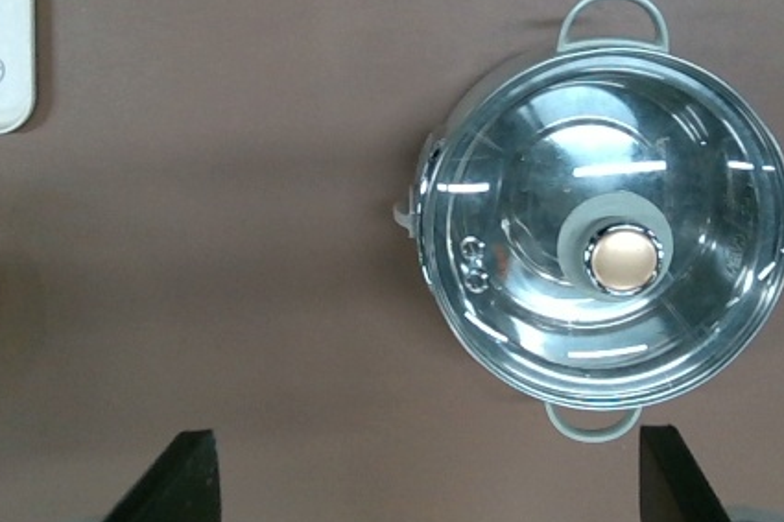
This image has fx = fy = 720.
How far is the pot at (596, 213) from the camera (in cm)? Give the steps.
True size ≈ 23.6 cm
Edges: (469, 349), (738, 96)
Size in pixels = √((738 - 469)² + (349 - 96)²) = 369 px
Distance from the camera = focal length × true size / size in pixels = 720 × 23.6 / 369 = 46.0 cm
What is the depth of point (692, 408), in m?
0.609
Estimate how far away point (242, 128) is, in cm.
57.6
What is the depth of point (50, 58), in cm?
56.8
